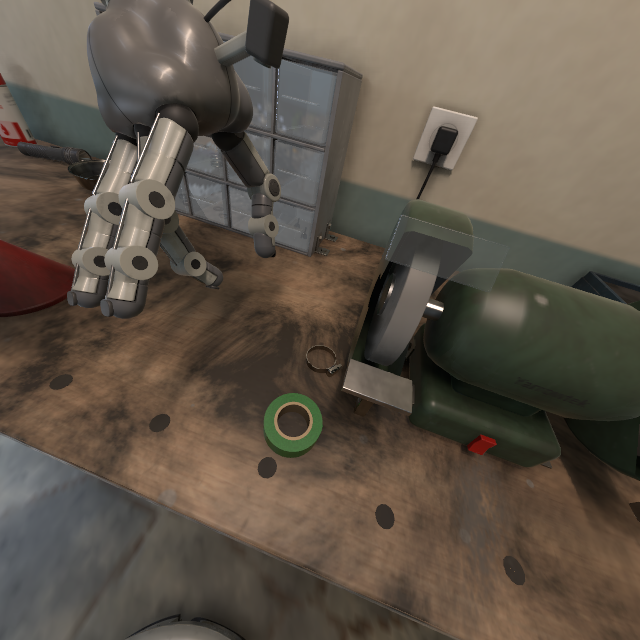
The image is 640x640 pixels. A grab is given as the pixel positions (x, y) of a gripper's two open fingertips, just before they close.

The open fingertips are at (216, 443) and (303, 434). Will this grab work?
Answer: No

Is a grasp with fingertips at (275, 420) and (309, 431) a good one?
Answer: No

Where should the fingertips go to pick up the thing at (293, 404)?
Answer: [[255, 417], [329, 435]]

